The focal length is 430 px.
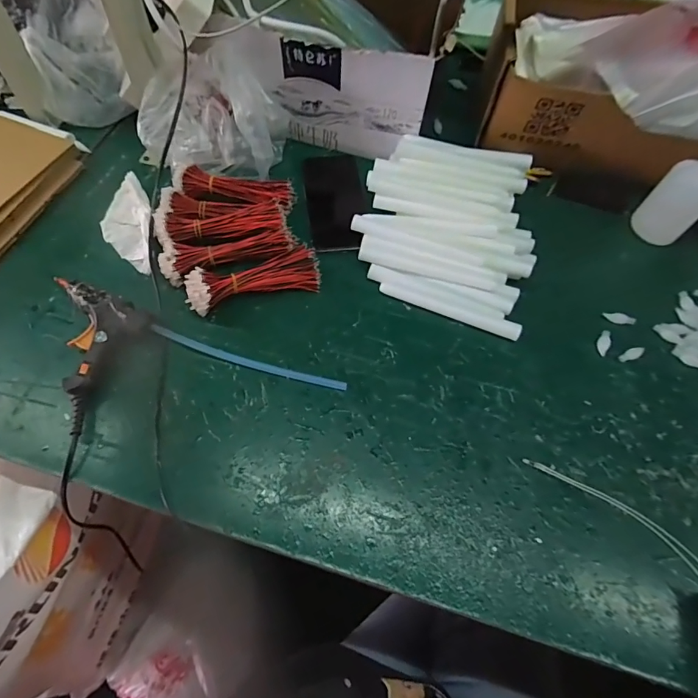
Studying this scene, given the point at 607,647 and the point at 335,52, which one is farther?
the point at 335,52

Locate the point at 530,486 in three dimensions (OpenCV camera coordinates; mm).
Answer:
(160, 122, 398)

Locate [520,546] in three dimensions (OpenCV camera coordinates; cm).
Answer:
(14.2, 16.6, 37.5)

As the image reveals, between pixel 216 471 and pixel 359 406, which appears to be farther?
pixel 359 406

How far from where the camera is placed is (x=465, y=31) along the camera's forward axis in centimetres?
71.0

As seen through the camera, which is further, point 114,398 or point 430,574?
point 114,398

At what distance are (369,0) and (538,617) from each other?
0.724 meters

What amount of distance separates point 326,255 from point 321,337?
105mm

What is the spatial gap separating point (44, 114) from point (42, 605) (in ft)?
2.090

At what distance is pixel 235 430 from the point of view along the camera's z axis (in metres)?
0.399

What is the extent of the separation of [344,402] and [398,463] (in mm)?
75

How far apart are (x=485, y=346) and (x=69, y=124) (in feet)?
2.032

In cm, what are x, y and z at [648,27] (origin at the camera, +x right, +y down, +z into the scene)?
(31.9, -34.4, 48.9)

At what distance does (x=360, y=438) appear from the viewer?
40.6 cm

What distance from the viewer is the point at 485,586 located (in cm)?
35.7

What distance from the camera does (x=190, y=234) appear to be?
477 mm

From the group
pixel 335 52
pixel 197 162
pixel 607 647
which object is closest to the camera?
pixel 607 647

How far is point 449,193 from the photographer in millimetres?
522

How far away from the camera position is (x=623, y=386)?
45.8 centimetres

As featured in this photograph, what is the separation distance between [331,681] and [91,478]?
0.386 meters

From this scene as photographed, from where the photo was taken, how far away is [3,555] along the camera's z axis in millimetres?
353

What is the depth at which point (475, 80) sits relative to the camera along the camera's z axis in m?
0.690

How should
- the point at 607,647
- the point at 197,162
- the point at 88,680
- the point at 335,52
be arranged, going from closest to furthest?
the point at 607,647 → the point at 335,52 → the point at 197,162 → the point at 88,680
